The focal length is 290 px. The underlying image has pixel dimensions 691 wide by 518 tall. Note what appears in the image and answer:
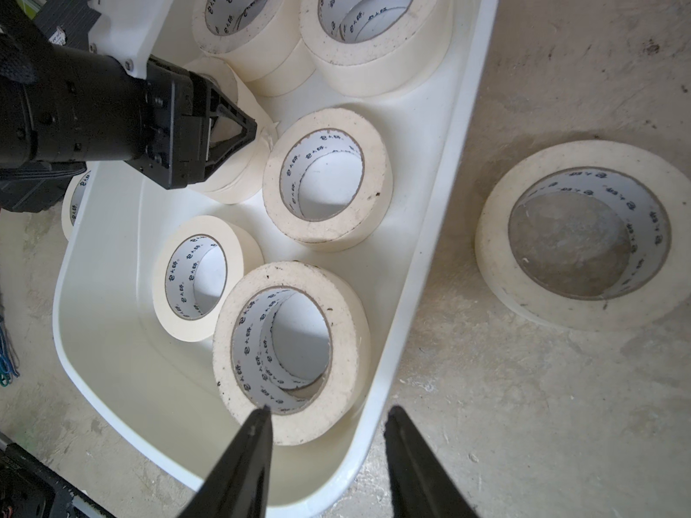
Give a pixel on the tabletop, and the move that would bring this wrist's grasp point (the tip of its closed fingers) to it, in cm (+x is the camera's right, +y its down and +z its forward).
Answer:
[539,404], offset (14.2, 4.5, 12.1)

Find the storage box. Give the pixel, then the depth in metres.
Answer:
(106, 268), 0.291 metres

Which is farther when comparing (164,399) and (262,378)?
(164,399)

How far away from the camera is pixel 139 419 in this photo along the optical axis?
0.717 feet

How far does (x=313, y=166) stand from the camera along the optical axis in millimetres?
301

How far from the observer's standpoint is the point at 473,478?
22.0 cm

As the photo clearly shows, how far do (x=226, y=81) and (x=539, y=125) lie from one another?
0.881 feet

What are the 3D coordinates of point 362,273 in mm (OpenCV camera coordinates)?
(14, 12, 266)

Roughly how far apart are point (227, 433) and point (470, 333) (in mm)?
207

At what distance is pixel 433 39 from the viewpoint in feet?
0.766

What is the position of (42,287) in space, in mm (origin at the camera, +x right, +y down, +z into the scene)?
(-472, 42, 416)

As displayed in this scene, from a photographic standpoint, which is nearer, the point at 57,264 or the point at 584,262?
the point at 584,262

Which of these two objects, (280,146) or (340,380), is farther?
(280,146)

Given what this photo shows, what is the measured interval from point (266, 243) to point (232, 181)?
0.068 meters

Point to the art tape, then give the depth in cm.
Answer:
(293, 276), 20.4 cm

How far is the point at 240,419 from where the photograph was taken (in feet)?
0.647

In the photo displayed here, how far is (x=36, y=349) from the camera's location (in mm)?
396

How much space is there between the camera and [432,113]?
27.2 cm

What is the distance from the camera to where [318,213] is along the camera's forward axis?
0.290 metres

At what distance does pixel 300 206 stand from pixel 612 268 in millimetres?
252
